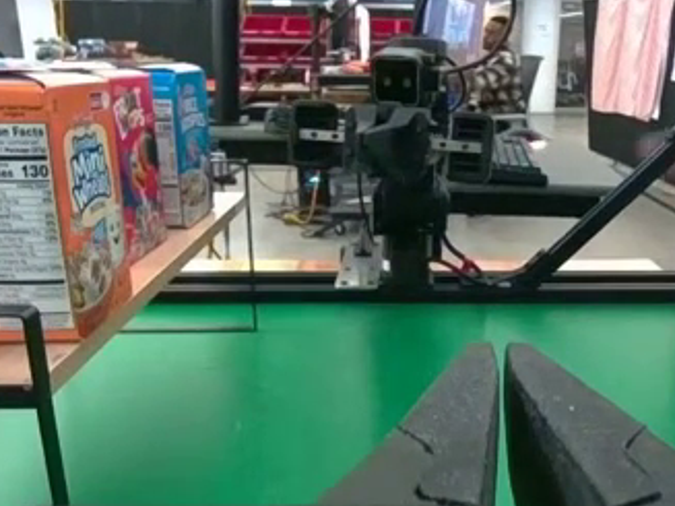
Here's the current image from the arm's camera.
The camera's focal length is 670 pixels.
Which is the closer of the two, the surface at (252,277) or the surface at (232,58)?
The surface at (252,277).
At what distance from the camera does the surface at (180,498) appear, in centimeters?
45.7 centimetres.
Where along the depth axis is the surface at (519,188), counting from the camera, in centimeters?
112.8 centimetres.
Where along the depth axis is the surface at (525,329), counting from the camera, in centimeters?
69.4 centimetres.
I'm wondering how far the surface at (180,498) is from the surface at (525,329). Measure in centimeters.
39.2 centimetres.
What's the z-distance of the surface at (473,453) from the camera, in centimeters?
6.7 centimetres.
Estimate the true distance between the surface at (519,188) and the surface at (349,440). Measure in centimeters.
73.2 centimetres.
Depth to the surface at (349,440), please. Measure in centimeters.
51.2 centimetres.
